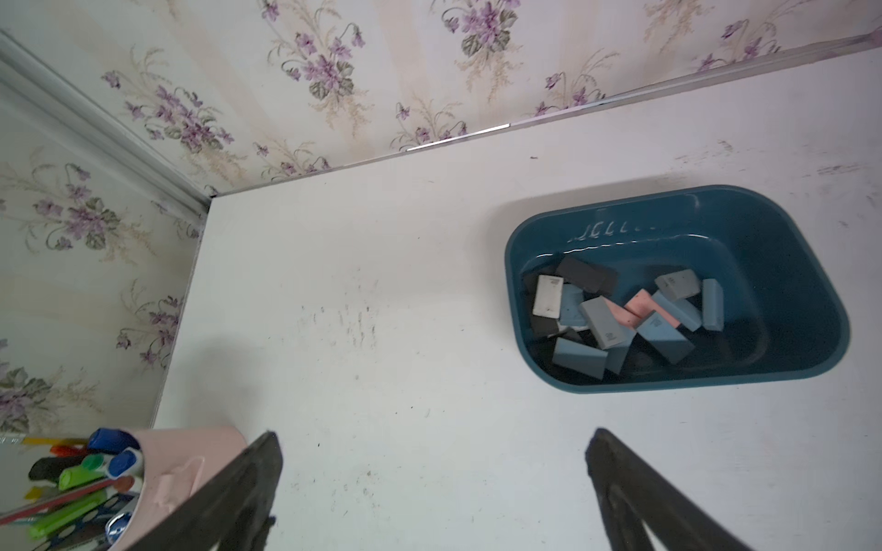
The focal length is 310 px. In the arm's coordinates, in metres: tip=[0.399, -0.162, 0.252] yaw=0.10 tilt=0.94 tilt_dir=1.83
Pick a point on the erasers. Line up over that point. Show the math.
Erasers: at (606, 323)
Going straight down, the gripper lands at: (489, 437)
Error right in the picture ≈ 0.120 m
Error up in the picture ≈ 0.090 m
Picture right, in the arm's axes = (cos(yaw), sin(yaw)) = (cos(0.10), sin(0.10)) = (0.995, 0.100)
Picture up, in the arm's axes = (-sin(yaw), cos(yaw)) = (-0.100, 0.995)
Move = error right · picture right + error up · picture up = 0.120 · (0.995, 0.100) + 0.090 · (-0.100, 0.995) = (0.110, 0.102) m
Target = tip + move = (0.399, -0.162) + (0.110, 0.102) = (0.509, -0.060) m
Distance to move = √(0.110² + 0.102²) = 0.150 m
Already lined up (within 0.02 m)? 0.150 ≥ 0.02, so no
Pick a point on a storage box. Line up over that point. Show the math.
Storage box: at (788, 286)
Going straight down, the gripper lands at: (489, 437)
Error right in the picture ≈ 0.267 m
Error up in the picture ≈ 0.109 m
Picture right, in the arm's axes = (cos(yaw), sin(yaw)) = (cos(0.10), sin(0.10)) = (0.995, 0.100)
Picture up, in the arm's axes = (-sin(yaw), cos(yaw)) = (-0.100, 0.995)
Move = error right · picture right + error up · picture up = 0.267 · (0.995, 0.100) + 0.109 · (-0.100, 0.995) = (0.255, 0.135) m
Target = tip + move = (0.399, -0.162) + (0.255, 0.135) = (0.654, -0.027) m
Distance to move = √(0.255² + 0.135²) = 0.289 m
Already lined up (within 0.02 m)? 0.289 ≥ 0.02, so no
